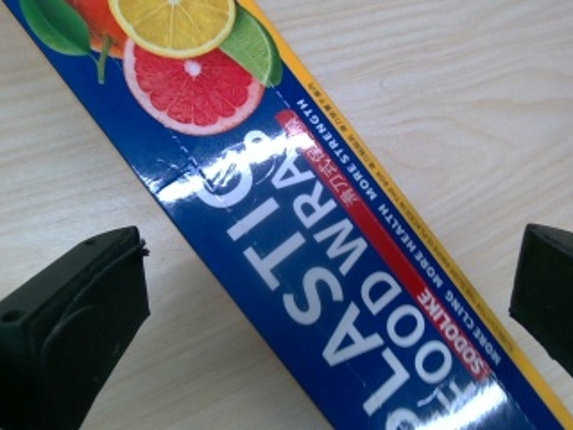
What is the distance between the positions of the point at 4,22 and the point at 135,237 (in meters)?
0.112

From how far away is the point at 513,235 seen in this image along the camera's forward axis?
6.72 inches

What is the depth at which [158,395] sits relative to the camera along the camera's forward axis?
130 millimetres

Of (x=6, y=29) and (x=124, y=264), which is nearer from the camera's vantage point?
(x=124, y=264)

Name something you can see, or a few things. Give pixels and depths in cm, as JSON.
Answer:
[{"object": "wrap box", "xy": [332, 296], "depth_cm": 9.3}]

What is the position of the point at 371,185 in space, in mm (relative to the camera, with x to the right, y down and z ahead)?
(22, -7, 99)

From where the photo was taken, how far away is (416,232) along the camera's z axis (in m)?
0.100

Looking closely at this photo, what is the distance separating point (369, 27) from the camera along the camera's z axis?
0.556 ft

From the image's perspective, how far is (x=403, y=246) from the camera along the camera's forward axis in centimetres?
9.8

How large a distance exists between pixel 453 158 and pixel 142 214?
0.131m

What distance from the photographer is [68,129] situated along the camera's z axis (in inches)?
5.42

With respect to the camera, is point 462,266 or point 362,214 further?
point 462,266

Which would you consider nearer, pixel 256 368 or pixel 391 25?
pixel 256 368

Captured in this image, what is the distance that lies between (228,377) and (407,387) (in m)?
0.067

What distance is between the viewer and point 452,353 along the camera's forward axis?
0.320 feet

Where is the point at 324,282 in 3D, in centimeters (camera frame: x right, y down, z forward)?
(0.9, 1.6, 9.3)

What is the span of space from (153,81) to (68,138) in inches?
2.54

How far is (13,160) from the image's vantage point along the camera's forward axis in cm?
13.3
